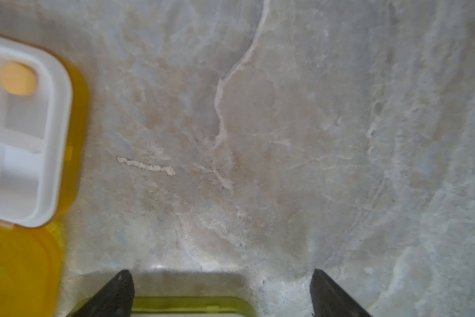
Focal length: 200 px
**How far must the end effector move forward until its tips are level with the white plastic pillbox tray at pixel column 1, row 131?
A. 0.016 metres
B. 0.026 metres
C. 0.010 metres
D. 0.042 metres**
B

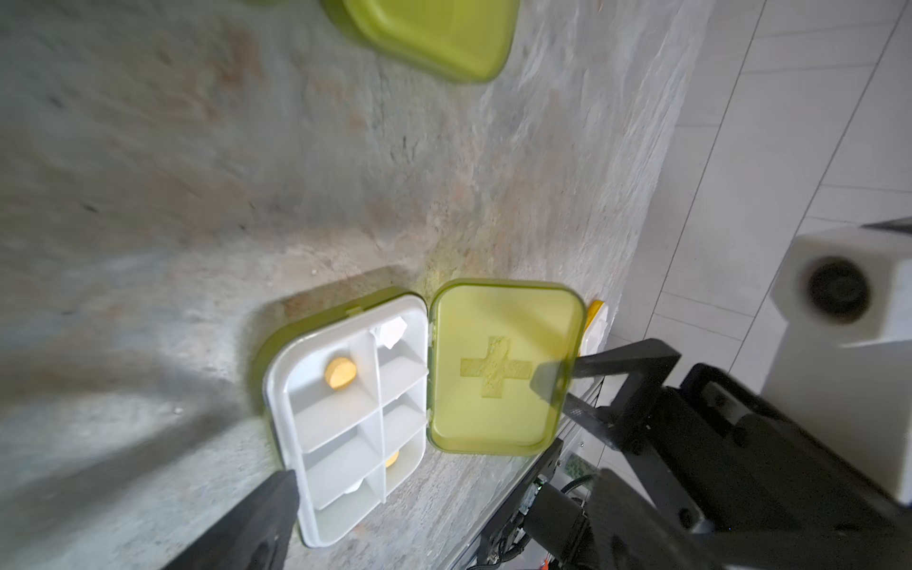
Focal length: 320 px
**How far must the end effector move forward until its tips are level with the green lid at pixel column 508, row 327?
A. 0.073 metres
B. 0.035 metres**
A

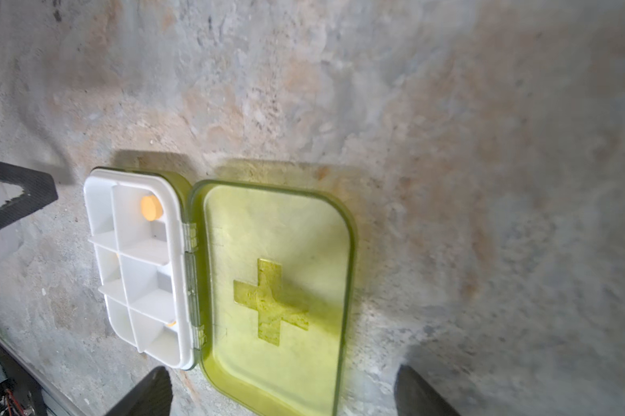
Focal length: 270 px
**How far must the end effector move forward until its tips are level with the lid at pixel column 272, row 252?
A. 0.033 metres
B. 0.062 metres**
A

